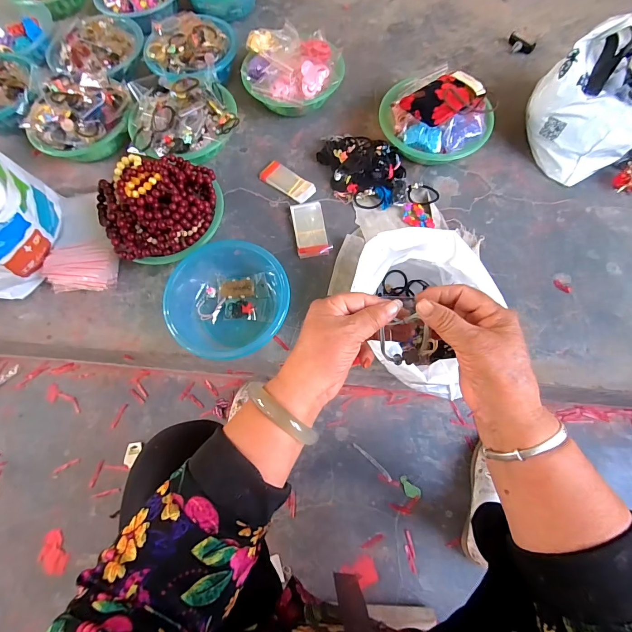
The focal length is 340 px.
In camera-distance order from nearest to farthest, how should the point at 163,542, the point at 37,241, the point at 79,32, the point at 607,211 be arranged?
the point at 163,542
the point at 37,241
the point at 607,211
the point at 79,32

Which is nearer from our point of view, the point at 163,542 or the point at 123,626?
the point at 123,626

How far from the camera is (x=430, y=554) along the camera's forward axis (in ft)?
2.32

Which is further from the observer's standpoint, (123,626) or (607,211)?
(607,211)

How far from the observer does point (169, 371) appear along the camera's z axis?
0.85 metres

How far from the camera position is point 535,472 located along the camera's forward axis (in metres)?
0.26

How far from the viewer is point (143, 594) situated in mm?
241

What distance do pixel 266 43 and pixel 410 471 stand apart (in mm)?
1037

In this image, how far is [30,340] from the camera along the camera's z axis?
0.69 m

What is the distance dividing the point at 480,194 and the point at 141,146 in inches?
29.65

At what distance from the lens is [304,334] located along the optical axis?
0.30 meters

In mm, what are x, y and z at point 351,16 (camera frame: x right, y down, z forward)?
(102, -859, 989)

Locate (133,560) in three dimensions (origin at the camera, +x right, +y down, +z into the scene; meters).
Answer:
(-0.131, 0.176, 0.249)

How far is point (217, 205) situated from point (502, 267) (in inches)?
23.42

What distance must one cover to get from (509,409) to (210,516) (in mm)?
240

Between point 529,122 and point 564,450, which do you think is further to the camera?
point 529,122

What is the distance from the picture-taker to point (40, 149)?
30.55 inches

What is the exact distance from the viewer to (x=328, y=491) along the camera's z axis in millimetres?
748

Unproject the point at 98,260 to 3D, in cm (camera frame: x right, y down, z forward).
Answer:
(-43.8, -11.1, 69.4)

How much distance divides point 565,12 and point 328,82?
0.76m

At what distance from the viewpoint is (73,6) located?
1.01m

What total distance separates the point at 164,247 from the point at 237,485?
20.40 inches

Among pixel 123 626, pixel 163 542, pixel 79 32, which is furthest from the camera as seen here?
pixel 79 32
